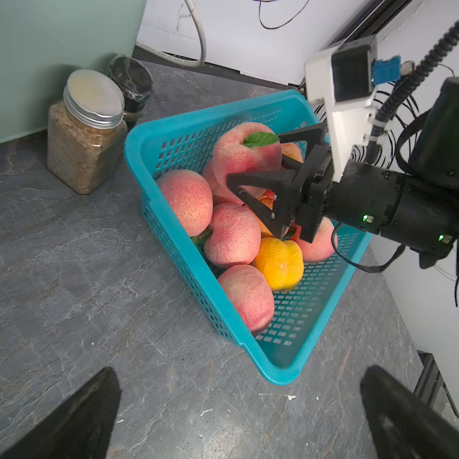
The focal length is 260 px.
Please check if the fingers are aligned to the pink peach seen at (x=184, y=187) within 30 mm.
no
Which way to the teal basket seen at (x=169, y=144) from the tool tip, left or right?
Compared with the jaws, the teal basket seen at (x=169, y=144) is off to the left.
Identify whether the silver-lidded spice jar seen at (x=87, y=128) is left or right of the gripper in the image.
The lateral correction needed for the silver-lidded spice jar seen at (x=87, y=128) is to the left.
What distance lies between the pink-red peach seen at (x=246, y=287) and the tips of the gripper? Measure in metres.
From the fingertips, the distance to the pink-red peach seen at (x=246, y=287) comes to 0.182 m.
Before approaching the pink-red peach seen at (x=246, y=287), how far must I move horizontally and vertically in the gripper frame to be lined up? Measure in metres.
In gripper coordinates, pointing the fingers straight at the pink-red peach seen at (x=246, y=287) calls for a shift of 0.007 m to the right and 0.087 m down.
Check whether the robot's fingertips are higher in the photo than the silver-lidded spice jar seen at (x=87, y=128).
No.
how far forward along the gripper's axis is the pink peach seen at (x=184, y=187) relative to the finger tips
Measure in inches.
In the gripper's forward direction, the gap from the tips to the pink peach seen at (x=184, y=187) measures 7.9 in.
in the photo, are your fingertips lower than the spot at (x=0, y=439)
No.
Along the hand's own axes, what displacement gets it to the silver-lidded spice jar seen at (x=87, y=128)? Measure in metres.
The fingertips will meet the silver-lidded spice jar seen at (x=87, y=128) after a gripper-frame move of 0.125 m to the left, 0.064 m up and 0.162 m forward.
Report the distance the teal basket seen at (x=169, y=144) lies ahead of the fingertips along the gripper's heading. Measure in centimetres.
The remaining forward travel before the fingers are even with the teal basket seen at (x=169, y=144) is 21.3 cm.
